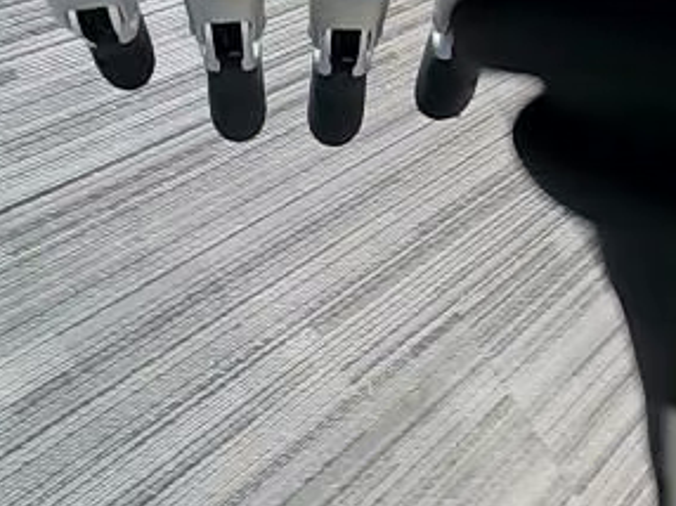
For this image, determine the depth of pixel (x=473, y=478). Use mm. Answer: approx. 685 millimetres
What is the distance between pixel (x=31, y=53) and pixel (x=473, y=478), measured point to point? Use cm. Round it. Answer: approx. 53 centimetres
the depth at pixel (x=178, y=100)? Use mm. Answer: approx. 629 millimetres
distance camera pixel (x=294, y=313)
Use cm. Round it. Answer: approx. 63 centimetres
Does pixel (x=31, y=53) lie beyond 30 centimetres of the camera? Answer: yes
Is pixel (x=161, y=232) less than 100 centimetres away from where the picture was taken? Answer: yes
